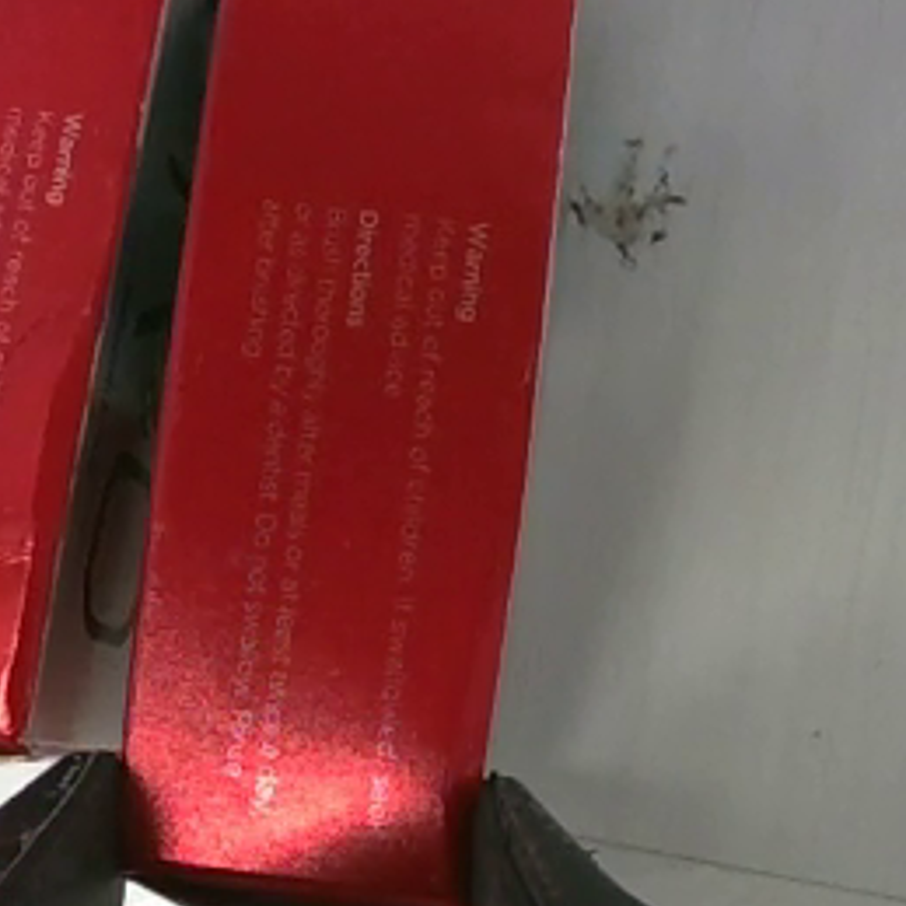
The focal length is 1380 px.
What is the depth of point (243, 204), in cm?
14.7
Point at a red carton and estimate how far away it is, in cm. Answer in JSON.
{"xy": [372, 208], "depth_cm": 14.6}
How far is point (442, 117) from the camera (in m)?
0.15
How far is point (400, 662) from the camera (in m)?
0.14
